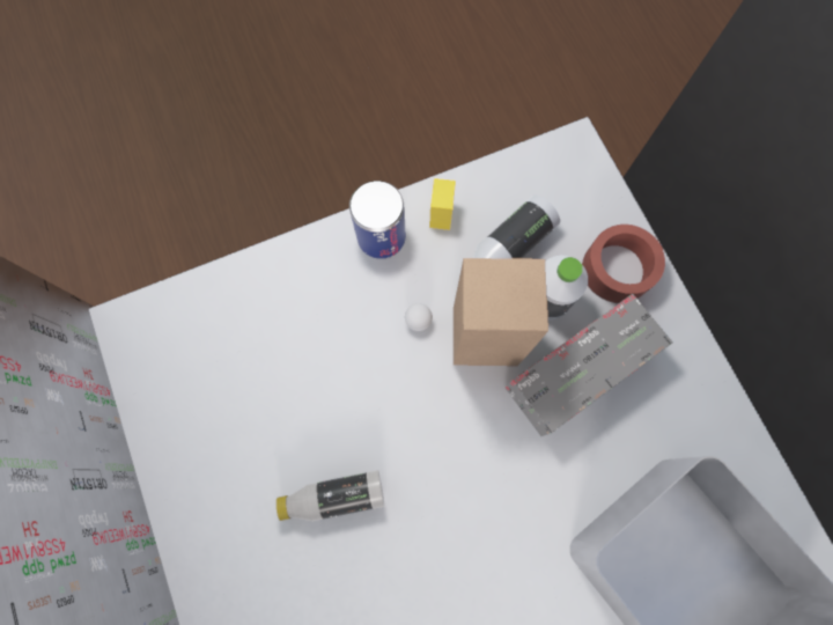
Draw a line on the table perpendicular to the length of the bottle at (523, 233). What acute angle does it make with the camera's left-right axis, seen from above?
47°.

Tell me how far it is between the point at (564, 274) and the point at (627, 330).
12.7 cm.

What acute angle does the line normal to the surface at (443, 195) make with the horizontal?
90°.

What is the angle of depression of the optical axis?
74°.

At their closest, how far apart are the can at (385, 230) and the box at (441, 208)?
3.7 cm.

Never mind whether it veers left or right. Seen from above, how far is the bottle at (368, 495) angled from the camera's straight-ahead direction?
79°.

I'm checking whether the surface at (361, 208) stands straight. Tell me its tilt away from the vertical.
90°.

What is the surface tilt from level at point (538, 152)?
0°.

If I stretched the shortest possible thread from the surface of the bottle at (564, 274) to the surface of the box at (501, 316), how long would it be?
1.9 cm.

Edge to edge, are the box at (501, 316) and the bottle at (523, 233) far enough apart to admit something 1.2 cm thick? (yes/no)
Yes.

